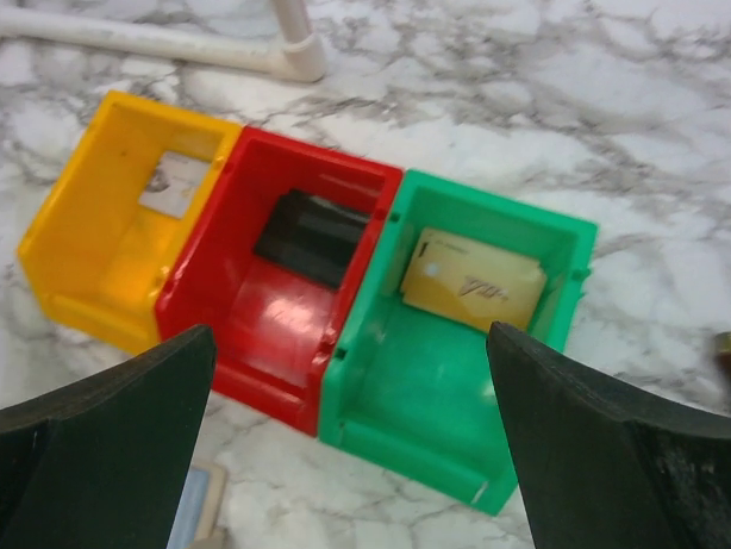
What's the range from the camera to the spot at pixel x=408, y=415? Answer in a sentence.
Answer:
It's roughly 32.7 centimetres from the lens.
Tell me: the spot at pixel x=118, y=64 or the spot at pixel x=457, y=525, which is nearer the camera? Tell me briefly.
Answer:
Going with the spot at pixel x=457, y=525.
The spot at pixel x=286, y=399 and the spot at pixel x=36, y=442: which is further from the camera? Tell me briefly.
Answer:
The spot at pixel x=286, y=399, by depth.
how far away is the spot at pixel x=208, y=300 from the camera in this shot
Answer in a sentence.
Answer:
The depth is 33.4 centimetres.
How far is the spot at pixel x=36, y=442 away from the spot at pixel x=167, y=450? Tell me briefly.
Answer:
Looks like 4.7 centimetres.
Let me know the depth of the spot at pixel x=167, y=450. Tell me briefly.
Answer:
Roughly 11.2 centimetres.
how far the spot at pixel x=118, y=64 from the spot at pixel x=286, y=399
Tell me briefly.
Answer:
Around 38.6 centimetres, point to point.
